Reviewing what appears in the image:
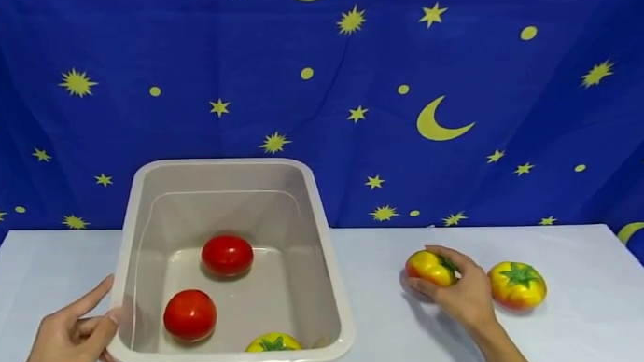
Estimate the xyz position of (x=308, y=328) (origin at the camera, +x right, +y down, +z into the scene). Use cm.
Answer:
(-1.5, 21.4, 56.1)

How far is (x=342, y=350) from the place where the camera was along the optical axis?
1.256ft

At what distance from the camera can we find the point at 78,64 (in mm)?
480

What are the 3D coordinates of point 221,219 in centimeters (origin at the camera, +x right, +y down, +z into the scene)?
(-15.0, 6.3, 65.3)

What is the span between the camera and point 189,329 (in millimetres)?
509

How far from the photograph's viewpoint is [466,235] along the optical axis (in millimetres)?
783

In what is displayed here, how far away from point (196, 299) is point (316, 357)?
21.0 centimetres

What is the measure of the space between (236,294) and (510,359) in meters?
0.341

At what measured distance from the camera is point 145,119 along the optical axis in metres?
0.553

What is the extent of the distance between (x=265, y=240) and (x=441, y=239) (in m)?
0.293

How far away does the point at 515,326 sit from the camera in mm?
648

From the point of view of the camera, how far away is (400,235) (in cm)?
77.0

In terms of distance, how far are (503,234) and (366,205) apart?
0.784 feet

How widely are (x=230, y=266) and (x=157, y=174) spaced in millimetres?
182

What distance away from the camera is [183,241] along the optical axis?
65.1cm

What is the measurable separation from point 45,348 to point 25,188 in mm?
390

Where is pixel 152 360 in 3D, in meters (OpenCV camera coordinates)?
(-0.144, 0.172, 0.343)

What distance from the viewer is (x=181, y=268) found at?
0.628m
